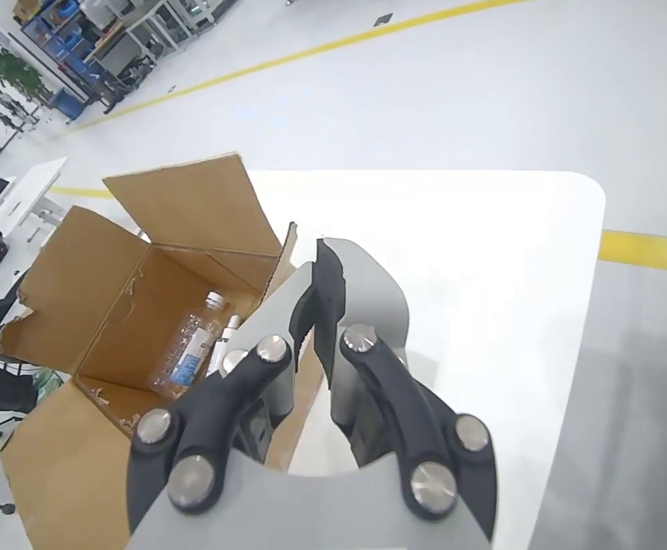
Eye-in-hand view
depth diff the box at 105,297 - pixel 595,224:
0.092 m
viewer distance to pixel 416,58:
1.741 m
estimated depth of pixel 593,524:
0.702 m
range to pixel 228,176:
0.301 m
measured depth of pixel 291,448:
0.402 m
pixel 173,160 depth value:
2.566 m
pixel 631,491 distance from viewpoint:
0.696 m
